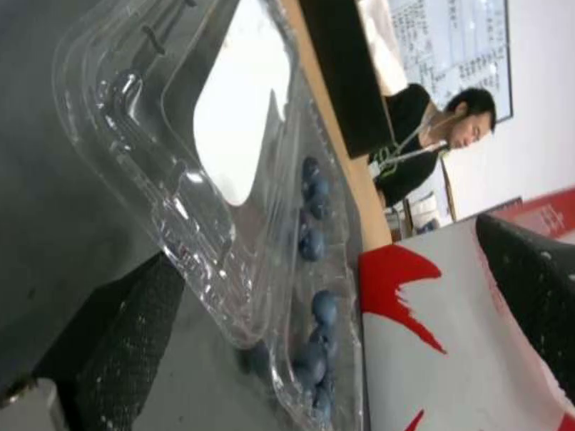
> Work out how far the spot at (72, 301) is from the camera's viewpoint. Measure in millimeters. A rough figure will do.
100mm
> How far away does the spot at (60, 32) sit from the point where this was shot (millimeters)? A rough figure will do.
117mm
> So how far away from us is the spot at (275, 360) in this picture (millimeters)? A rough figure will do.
188mm
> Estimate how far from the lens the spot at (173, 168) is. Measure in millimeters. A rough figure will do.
147mm
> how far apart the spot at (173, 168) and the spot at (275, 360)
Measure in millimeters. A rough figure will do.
94mm
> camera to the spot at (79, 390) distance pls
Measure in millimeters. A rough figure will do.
67mm
